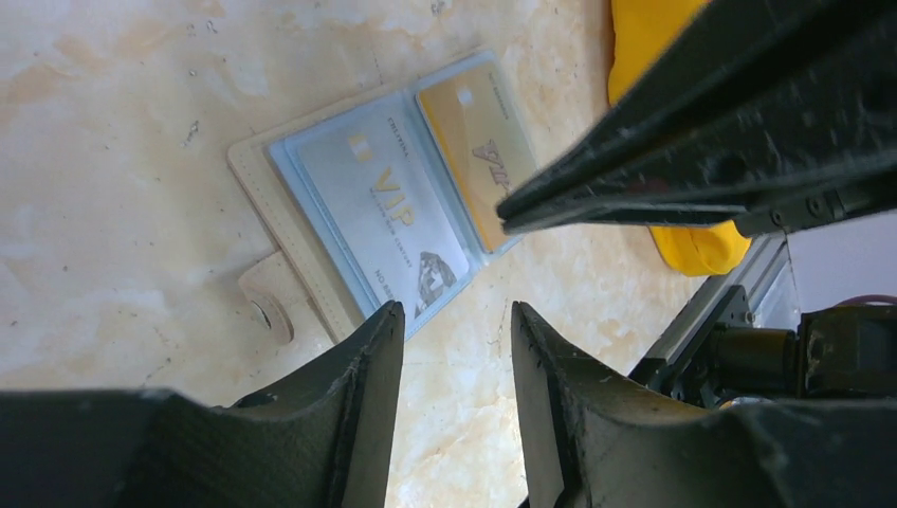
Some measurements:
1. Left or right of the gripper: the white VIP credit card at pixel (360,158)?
left
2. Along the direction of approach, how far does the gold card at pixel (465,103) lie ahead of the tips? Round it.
12cm
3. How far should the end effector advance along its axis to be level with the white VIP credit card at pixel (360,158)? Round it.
7cm
